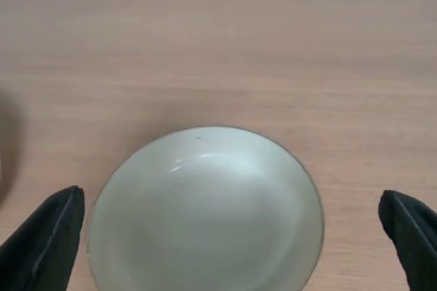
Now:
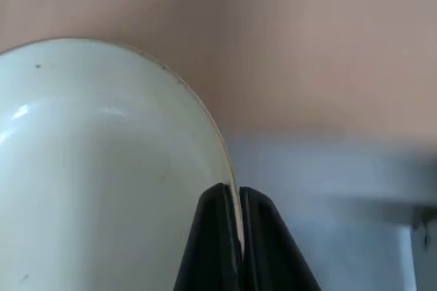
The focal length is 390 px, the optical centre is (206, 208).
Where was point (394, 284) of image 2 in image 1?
out of view
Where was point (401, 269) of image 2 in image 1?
out of view
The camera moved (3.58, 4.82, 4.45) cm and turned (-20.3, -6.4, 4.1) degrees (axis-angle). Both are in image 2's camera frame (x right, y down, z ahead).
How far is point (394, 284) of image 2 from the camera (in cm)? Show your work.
In image 1: out of view, so can't triangulate
Depth by eye ≈ 82.8 cm
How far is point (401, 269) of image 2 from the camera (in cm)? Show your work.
In image 1: out of view, so can't triangulate
Depth by eye ≈ 82.7 cm
